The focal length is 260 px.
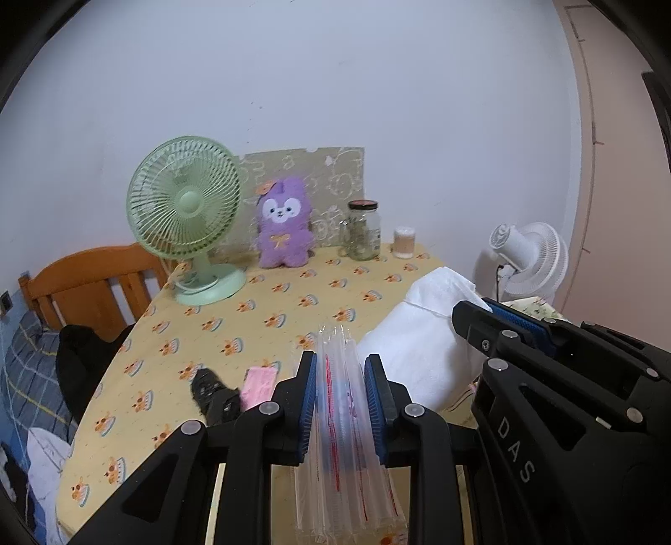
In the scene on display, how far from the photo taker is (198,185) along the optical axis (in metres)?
0.352

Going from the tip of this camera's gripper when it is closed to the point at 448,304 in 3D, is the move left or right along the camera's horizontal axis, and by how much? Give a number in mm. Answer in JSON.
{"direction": "right", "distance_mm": 65}

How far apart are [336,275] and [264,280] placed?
0.160 metres

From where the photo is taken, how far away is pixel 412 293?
0.519 ft

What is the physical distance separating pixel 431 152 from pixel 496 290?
482 mm

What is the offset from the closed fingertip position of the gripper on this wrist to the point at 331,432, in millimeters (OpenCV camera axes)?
(-3, 20, -39)

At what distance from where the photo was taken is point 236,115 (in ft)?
1.654

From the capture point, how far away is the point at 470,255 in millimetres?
829

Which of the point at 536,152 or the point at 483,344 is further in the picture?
the point at 536,152

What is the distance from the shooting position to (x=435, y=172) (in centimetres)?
66.9

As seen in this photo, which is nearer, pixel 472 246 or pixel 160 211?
pixel 160 211

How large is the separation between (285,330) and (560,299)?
4.373ft

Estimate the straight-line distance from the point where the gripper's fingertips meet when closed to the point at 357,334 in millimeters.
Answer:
262

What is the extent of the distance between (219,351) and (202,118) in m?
0.579

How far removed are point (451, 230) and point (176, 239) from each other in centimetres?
76.7

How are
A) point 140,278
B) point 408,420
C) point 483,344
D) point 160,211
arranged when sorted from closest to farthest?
point 408,420 → point 483,344 → point 160,211 → point 140,278

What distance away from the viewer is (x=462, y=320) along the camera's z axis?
4.90 inches

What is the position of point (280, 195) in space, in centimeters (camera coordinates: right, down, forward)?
(-14.0, -23.8, 58.4)

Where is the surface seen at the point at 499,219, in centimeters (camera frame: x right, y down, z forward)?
(58.4, -26.6, 77.8)

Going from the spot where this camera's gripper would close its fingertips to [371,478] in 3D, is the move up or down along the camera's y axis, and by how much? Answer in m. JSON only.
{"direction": "down", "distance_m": 0.034}

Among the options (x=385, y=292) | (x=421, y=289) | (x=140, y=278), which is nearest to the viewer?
(x=421, y=289)

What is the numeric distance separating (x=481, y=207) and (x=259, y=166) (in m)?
0.705

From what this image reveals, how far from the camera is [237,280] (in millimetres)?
537

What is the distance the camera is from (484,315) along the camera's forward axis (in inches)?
4.29

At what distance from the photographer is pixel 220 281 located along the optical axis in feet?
1.706

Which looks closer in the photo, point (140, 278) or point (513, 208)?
point (140, 278)

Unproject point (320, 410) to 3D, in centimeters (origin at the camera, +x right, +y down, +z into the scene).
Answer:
(-0.7, 4.8, 9.9)
